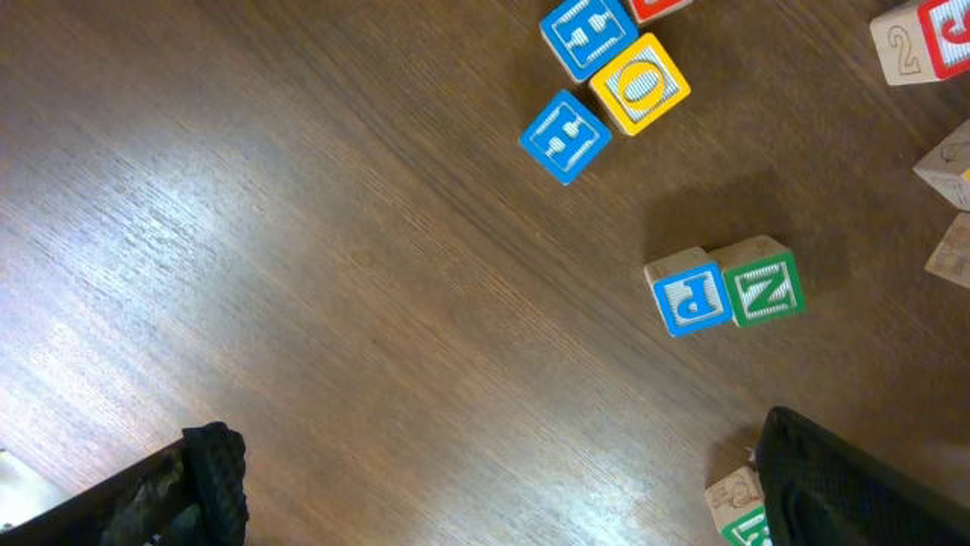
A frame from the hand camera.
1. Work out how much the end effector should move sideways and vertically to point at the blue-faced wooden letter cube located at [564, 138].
I'd say 1.4 inches to the right and 1.2 inches up.
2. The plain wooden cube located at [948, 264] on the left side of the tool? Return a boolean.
False
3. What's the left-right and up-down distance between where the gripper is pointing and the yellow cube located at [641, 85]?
Slide 2.6 inches to the right and 2.1 inches up.
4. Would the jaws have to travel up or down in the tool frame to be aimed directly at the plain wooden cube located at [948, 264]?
In the tool frame, the vertical direction toward the plain wooden cube located at [948, 264] is down.
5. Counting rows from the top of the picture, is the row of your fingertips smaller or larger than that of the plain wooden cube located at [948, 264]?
The row number is larger for the fingertips.
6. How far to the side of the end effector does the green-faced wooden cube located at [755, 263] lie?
Probably 4.7 inches to the right.
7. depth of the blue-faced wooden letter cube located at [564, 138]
It's roughly 8.5 inches from the lens.
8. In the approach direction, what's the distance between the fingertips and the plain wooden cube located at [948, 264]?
The plain wooden cube located at [948, 264] is 5.3 inches ahead.
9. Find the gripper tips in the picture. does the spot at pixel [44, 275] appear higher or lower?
In the picture, the spot at pixel [44, 275] appears higher than the gripper tips.
